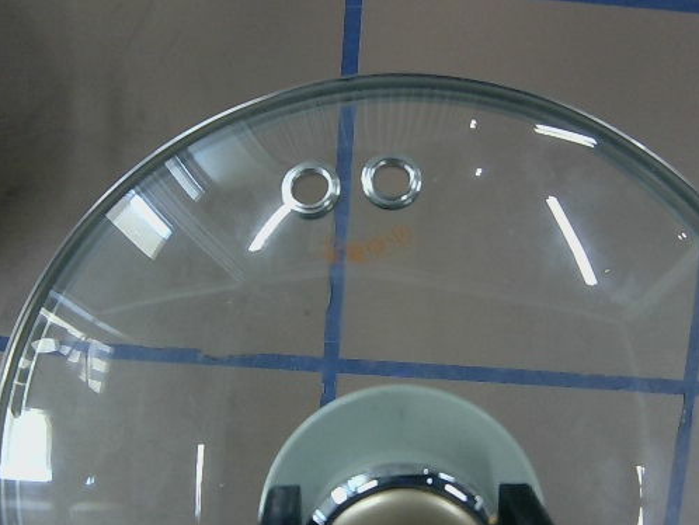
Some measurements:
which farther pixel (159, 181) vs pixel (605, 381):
pixel (605, 381)
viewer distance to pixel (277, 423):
383 millimeters
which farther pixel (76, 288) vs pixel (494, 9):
pixel (494, 9)
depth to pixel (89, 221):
194 millimeters
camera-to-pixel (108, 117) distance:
393 millimeters
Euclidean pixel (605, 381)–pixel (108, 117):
346 millimeters
